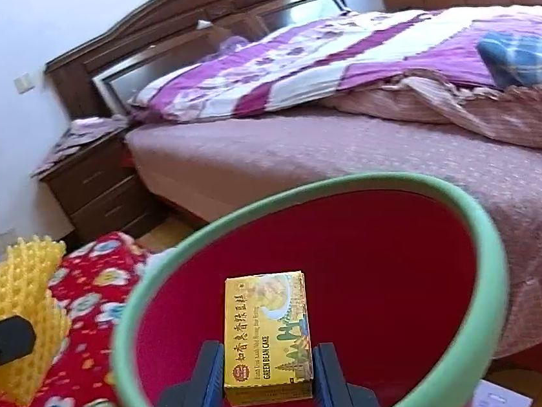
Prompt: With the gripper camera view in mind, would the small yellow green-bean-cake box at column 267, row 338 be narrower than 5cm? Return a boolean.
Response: True

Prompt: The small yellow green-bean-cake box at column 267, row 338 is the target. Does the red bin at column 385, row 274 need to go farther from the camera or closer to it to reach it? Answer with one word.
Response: Closer

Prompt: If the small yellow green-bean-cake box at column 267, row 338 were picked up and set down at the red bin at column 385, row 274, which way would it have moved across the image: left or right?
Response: Right

